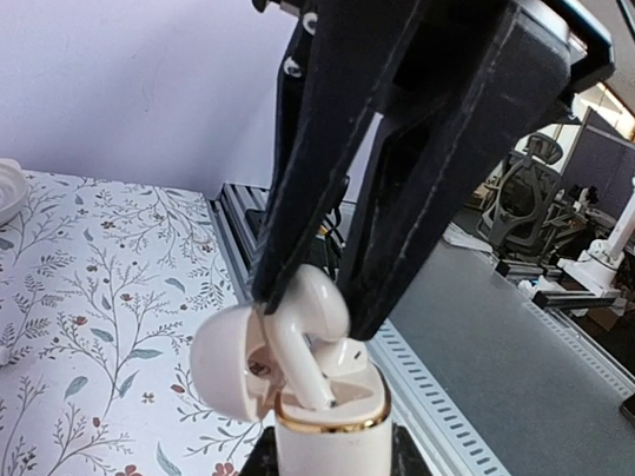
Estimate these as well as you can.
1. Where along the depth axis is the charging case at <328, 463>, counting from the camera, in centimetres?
6.0 cm.
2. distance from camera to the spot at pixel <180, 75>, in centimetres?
57.4 cm.
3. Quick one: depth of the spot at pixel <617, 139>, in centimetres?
281.0 cm.
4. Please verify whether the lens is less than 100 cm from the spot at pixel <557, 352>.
Yes.
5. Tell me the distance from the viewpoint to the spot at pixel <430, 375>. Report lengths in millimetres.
390 mm.
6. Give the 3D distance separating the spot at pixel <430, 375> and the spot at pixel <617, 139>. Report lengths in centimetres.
366.1 cm.
